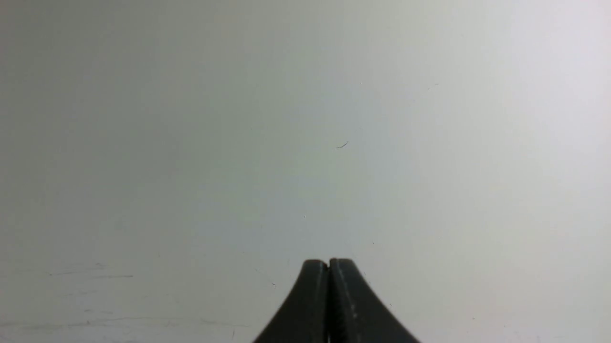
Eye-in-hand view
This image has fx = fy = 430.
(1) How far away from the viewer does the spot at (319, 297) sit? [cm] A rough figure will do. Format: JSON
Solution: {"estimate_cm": 9}
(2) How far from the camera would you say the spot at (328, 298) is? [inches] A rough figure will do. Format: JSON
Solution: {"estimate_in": 4}
